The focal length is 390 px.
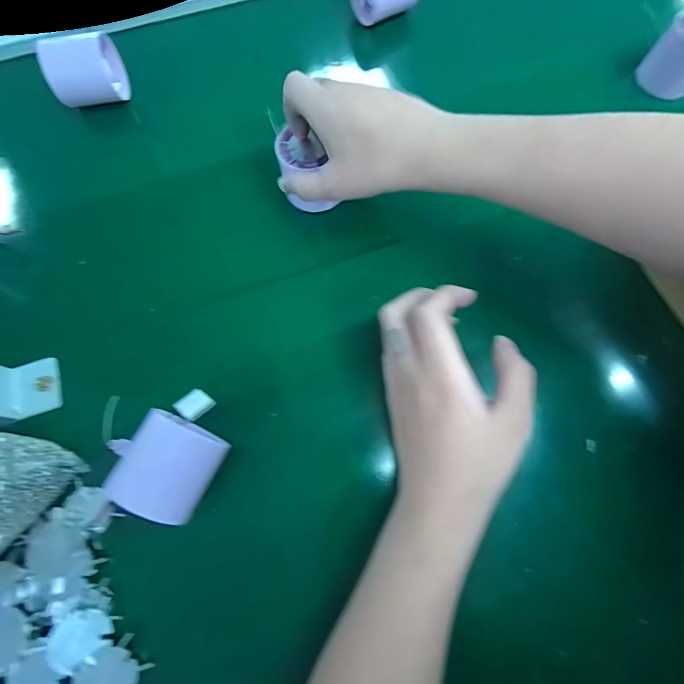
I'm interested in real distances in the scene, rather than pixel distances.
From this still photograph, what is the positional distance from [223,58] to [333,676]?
0.557 metres

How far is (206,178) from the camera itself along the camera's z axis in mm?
449

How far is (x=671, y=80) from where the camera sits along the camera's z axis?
385 mm

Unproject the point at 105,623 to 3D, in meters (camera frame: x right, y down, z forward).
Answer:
(-0.146, 0.174, 0.239)

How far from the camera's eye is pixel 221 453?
0.252 metres

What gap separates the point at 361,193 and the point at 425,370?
13.5cm

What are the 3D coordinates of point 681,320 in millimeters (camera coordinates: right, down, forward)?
(270, -17, 307)

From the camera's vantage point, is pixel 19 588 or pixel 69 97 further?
pixel 69 97

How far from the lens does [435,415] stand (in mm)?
220

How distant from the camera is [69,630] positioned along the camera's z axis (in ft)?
0.766

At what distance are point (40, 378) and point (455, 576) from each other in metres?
0.309

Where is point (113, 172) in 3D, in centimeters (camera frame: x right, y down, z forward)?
(-23.9, -17.8, 40.6)

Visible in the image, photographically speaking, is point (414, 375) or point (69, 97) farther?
point (69, 97)

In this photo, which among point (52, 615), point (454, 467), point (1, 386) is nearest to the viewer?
point (454, 467)

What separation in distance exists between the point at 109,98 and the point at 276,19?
0.205 meters

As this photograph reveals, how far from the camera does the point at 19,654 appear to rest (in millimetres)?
232

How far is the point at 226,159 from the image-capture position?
0.459 m

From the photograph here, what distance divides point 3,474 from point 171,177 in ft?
1.098

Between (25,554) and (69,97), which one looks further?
(69,97)

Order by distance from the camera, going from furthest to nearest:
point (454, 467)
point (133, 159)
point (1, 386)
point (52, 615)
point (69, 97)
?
1. point (133, 159)
2. point (69, 97)
3. point (1, 386)
4. point (52, 615)
5. point (454, 467)

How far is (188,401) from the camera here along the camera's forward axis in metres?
0.276

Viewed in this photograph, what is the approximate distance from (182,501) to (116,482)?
4.0cm

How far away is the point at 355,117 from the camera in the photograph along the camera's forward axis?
25.0 cm
